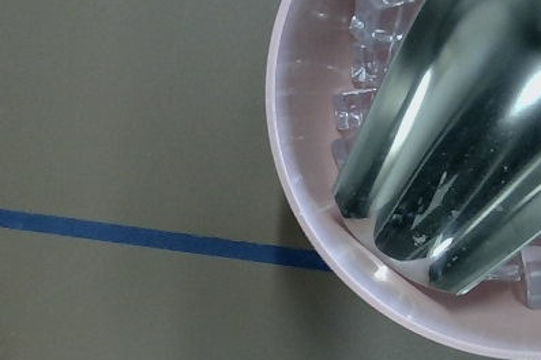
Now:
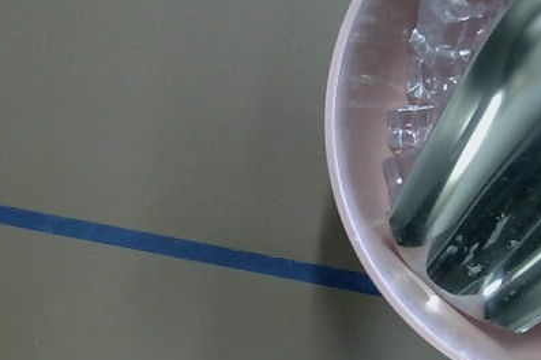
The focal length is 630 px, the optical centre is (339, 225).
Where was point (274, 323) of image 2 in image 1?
[240, 304]
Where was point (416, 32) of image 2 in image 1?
[355, 19]
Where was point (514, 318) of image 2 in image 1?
[455, 282]
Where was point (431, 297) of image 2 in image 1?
[379, 268]
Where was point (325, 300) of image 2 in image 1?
[287, 280]
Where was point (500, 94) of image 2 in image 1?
[431, 71]
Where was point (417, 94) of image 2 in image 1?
[361, 78]
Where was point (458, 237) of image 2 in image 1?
[402, 207]
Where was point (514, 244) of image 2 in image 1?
[454, 214]
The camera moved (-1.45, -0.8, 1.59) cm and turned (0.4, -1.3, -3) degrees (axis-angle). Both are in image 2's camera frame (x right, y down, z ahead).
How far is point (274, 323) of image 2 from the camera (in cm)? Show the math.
In image 1: (240, 304)
Lens distortion: small
With the camera's turn undone = (240, 304) rotated by (-0.4, 1.3, 3) degrees = (250, 303)
Disparity in x = 250 - 274 = -24 px
Pixels from centre = 250 - 339 = -89 px
Depth = (focal length × move right - pixels from centre × move ahead) / disparity = (630 × (-1.45) - (-89) × 1.59) / (-24) = (-913.5 - (-141.51)) / (-24) = -771.99 / (-24) = 32.2 cm
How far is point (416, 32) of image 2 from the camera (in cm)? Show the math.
In image 1: (355, 19)
Lens distortion: small
With the camera's turn undone = (355, 19) rotated by (-0.4, 1.3, 3) degrees = (380, 25)
Disparity in x = 380 - 416 = -36 px
Pixels from centre = 380 - 339 = 41 px
Depth = (focal length × move right - pixels from centre × move ahead) / disparity = (630 × (-1.45) - 41 × 1.59) / (-36) = (-913.5 - 65.19) / (-36) = -978.69 / (-36) = 27.2 cm
